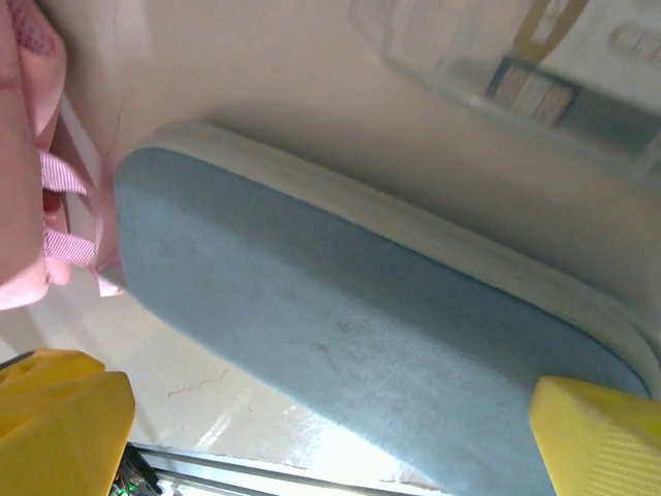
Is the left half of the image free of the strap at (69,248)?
no
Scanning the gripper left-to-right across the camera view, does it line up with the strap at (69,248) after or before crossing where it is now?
before
